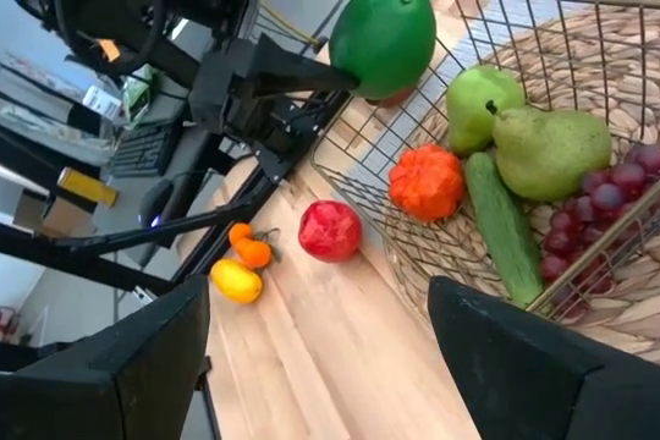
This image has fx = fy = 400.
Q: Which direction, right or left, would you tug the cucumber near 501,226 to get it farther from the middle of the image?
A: Right.
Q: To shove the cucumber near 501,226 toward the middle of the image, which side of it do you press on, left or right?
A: Right.
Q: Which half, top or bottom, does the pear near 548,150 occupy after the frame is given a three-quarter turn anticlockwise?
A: Bottom.
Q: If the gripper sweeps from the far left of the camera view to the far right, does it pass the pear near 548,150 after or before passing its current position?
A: After.
